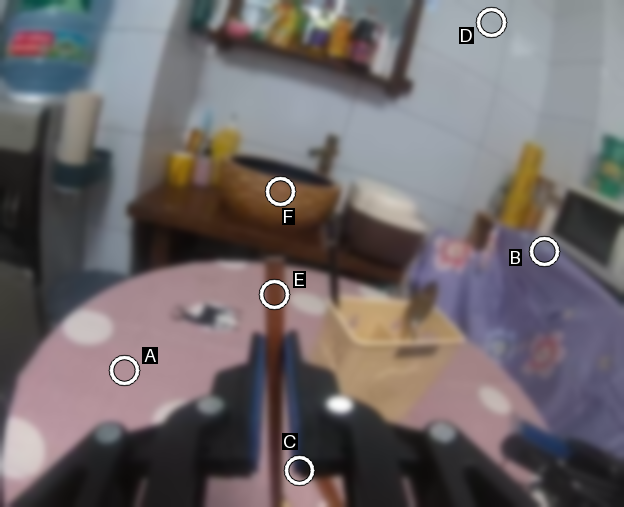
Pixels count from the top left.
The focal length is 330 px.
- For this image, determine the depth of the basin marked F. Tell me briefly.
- About 83.3 cm.
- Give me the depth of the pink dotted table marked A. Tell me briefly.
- I'd estimate 31.5 cm.
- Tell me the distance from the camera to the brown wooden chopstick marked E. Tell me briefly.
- 11.1 cm from the camera.
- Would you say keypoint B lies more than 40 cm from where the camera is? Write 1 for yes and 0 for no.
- 1
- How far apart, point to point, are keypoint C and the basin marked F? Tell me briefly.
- I'd say 80.0 cm.
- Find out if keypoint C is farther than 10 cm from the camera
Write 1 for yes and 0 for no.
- 0
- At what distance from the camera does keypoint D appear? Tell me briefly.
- Estimated at 102.8 cm.
